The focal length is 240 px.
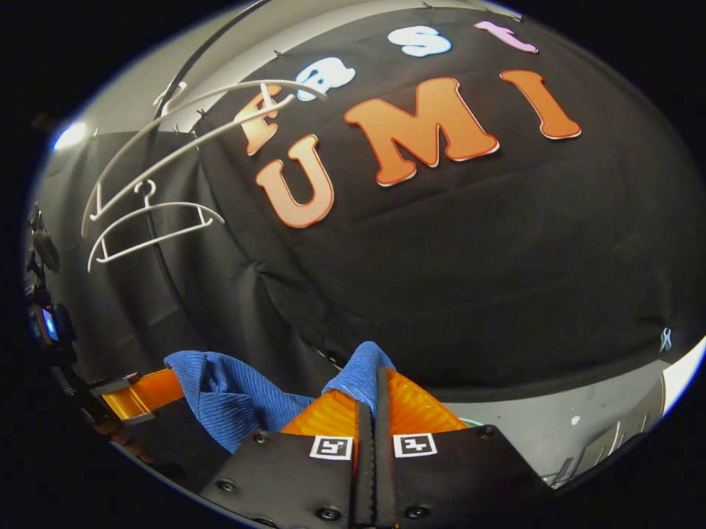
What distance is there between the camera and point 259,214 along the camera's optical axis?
35.47 inches

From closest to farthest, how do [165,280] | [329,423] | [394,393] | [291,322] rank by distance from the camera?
1. [329,423]
2. [394,393]
3. [165,280]
4. [291,322]

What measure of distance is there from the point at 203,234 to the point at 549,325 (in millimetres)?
1377

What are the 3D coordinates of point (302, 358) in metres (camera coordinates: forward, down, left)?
(0.989, 0.493, 0.239)

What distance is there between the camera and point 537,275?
543 mm

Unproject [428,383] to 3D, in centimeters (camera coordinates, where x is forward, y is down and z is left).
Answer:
(89.8, 61.6, -33.5)

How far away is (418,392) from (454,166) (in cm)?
64.3

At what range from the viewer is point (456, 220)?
0.61m

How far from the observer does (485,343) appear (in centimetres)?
69.9

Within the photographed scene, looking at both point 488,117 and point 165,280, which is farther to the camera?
point 165,280

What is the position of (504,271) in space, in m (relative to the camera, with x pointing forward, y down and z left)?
(0.593, 0.021, -0.449)

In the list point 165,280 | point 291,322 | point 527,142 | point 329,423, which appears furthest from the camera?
point 291,322

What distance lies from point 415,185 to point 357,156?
20.7 cm

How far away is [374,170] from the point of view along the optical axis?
25.88 inches

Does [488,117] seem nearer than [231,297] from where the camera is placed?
Yes

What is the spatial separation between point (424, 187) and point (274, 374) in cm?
100.2

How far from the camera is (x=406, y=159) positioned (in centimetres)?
60.5

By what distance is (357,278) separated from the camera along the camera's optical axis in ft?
2.74

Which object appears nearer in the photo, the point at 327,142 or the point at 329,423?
the point at 329,423

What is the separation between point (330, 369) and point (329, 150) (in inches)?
40.92

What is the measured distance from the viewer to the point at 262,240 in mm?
942

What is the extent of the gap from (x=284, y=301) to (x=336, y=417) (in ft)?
3.18

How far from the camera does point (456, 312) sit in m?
0.71
